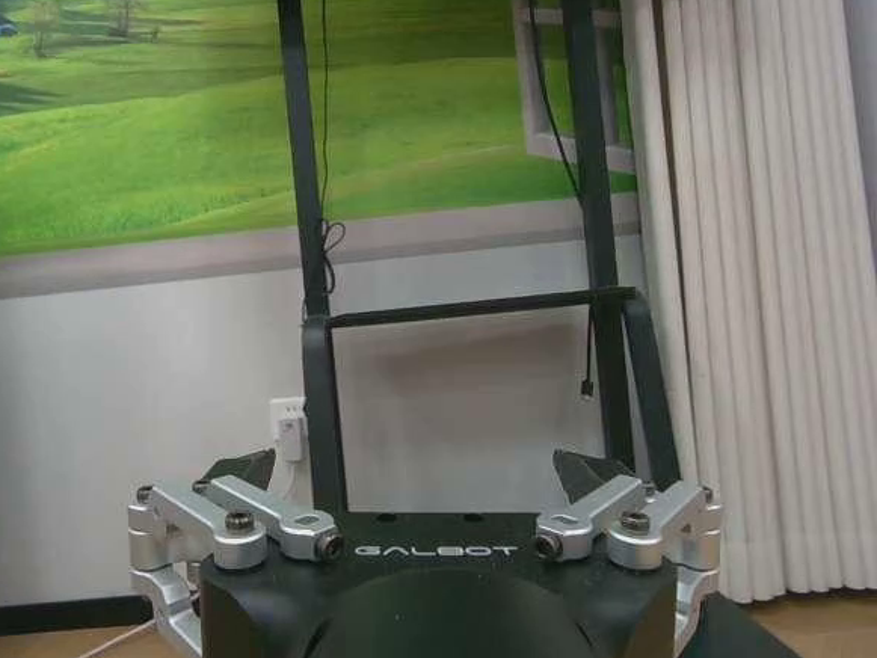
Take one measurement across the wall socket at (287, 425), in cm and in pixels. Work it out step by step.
Physical size ≈ 12.2 cm
Edge pixels: (286, 399), (289, 461)
Apparent size = √((289 − 286)² + (461 − 399)²) = 62 px
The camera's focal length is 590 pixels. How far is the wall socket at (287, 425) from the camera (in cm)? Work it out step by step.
Distance = focal length × physical size ÷ apparent size = 590 × 12.2 ÷ 62 = 116.1 cm
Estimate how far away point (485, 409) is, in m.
1.188
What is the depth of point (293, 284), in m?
1.190
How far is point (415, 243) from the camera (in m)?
1.185
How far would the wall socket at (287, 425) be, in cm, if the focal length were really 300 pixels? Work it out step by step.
Distance = focal length × physical size ÷ apparent size = 300 × 12.2 ÷ 62 = 59.0 cm
